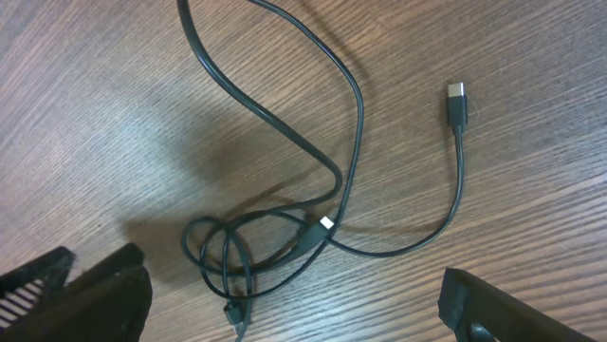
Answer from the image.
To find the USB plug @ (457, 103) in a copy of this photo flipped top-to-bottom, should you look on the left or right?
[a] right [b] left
[a] right
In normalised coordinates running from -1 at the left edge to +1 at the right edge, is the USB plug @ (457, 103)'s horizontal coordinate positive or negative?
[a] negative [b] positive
[b] positive
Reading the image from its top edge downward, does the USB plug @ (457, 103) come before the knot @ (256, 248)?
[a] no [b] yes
[b] yes
